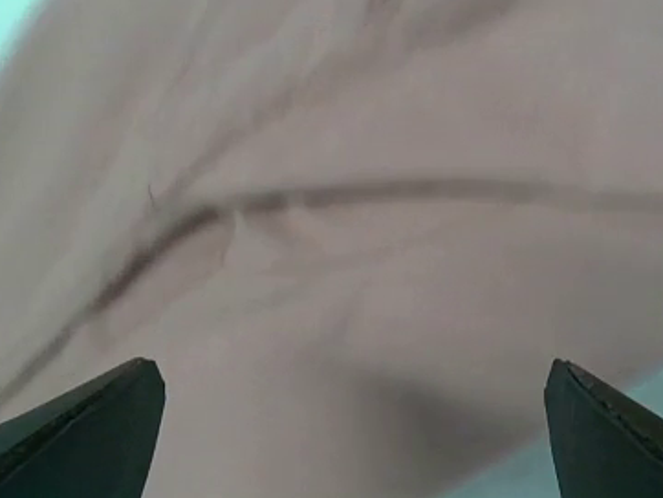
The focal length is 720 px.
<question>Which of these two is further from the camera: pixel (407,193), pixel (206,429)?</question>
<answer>Pixel (206,429) is more distant.</answer>
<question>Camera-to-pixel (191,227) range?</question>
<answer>I'd say 272 mm.</answer>
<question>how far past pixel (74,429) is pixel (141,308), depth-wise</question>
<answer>Approximately 175 mm.</answer>
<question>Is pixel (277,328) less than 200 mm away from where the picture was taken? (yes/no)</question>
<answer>no</answer>
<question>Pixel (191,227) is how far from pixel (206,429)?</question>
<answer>Around 77 mm.</answer>
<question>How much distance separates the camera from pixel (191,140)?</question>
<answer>That's 270 mm.</answer>
